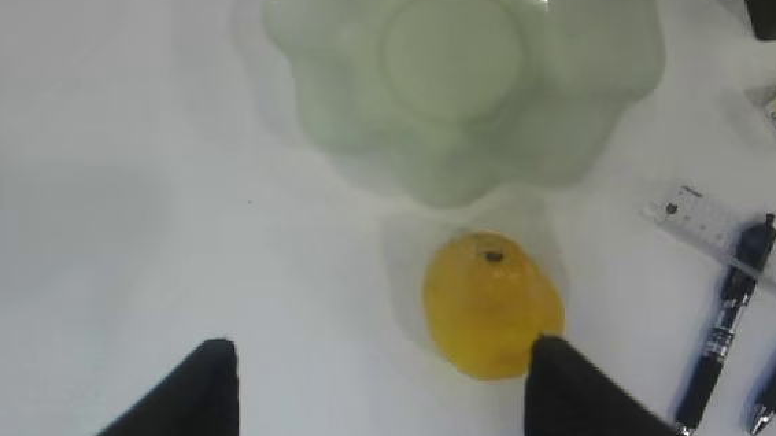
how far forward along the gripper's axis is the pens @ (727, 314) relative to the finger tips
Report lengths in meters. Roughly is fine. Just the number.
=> 0.23
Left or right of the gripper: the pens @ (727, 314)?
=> right
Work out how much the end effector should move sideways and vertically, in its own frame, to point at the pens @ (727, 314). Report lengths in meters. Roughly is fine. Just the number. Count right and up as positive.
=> 0.19, -0.12
